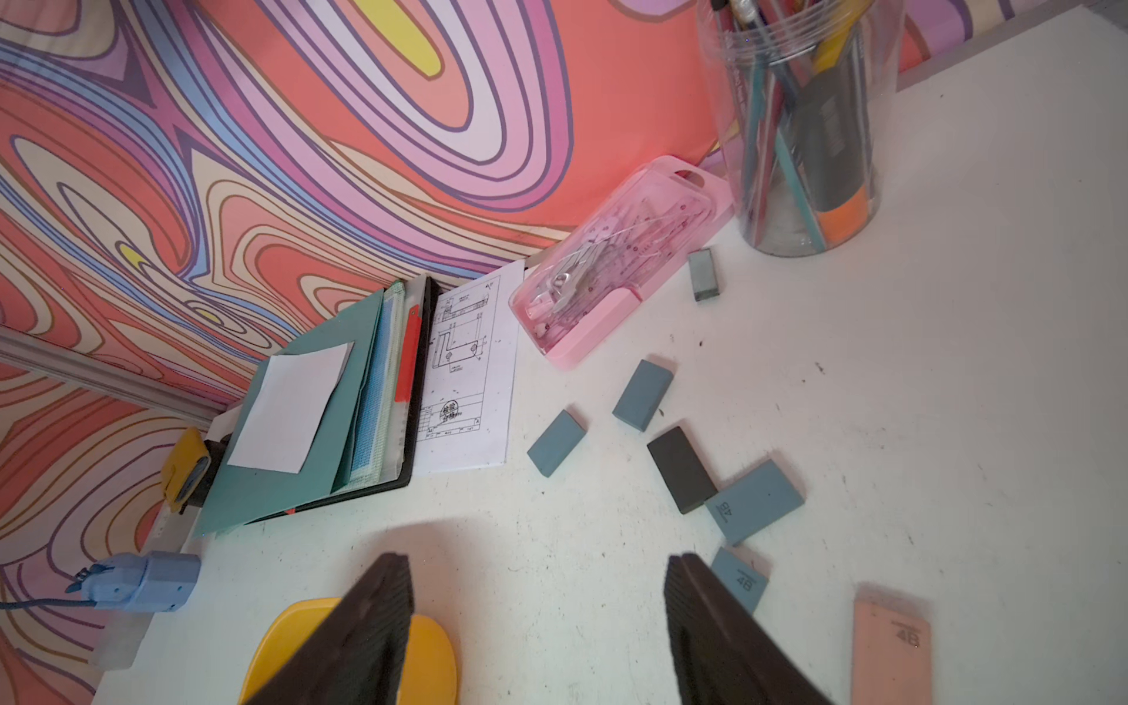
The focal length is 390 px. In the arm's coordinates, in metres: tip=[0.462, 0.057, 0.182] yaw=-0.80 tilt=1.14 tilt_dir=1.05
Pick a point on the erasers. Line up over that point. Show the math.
Erasers: pixel (641, 395)
Going straight down, the gripper lands at: (704, 615)
Error right in the picture: about -0.017 m
Error up in the picture: about 0.129 m
Picture right, in the arm's axes = (cos(yaw), sin(yaw)) = (cos(-0.80), sin(-0.80)) = (0.697, -0.717)
Picture up, in the arm's axes = (-sin(yaw), cos(yaw)) = (0.717, 0.697)
Move = error right * picture right + error up * picture up = -0.017 * (0.697, -0.717) + 0.129 * (0.717, 0.697) = (0.081, 0.102) m
Target = tip + move = (0.462, 0.057) + (0.081, 0.102) = (0.543, 0.159) m
Length of the move = sqrt(0.081^2 + 0.102^2) = 0.130 m
Lined up to begin with (within 0.02 m)? 0.130 >= 0.02, so no
